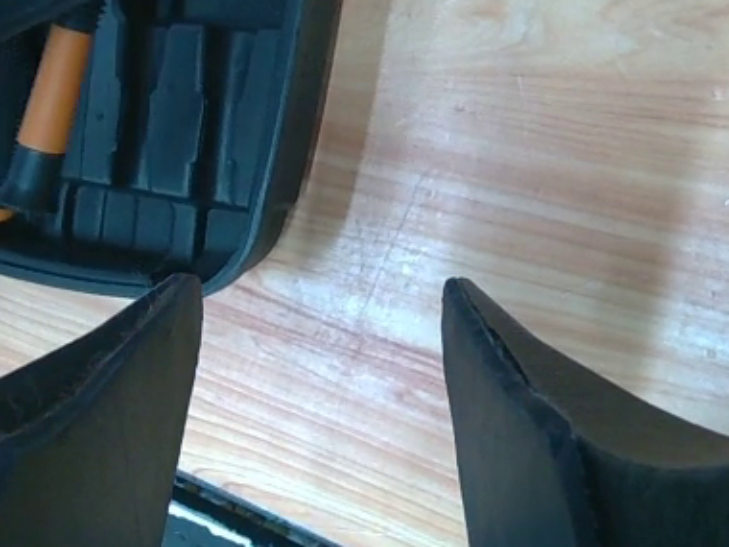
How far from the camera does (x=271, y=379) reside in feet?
0.81

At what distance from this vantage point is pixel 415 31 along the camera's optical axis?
21.7 centimetres

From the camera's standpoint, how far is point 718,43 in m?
0.19

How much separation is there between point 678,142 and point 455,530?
0.420 ft

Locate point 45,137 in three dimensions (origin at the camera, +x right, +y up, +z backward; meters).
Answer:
(-0.080, 0.034, -0.182)

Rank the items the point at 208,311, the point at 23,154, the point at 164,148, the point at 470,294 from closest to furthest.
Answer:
the point at 470,294 → the point at 23,154 → the point at 164,148 → the point at 208,311

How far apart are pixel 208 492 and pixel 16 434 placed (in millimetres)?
198

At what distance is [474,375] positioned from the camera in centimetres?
11.6

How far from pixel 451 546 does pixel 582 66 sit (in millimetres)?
144

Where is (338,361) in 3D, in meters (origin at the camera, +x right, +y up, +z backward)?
(-0.008, -0.027, -0.237)

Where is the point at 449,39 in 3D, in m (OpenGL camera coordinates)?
(0.025, 0.068, -0.213)

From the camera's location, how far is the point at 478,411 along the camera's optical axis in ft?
0.37

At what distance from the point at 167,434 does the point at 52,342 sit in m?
0.17

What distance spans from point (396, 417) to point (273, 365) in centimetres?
4.4

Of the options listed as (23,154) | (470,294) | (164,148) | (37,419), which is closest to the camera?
(37,419)

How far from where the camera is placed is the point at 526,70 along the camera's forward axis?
207mm

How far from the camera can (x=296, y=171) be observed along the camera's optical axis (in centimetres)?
22.0

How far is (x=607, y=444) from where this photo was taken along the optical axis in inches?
2.89

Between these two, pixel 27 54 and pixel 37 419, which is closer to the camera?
pixel 37 419

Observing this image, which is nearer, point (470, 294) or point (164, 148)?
point (470, 294)

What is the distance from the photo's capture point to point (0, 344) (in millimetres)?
288

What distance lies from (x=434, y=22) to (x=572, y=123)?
1.98 inches

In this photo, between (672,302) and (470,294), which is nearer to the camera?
(470,294)
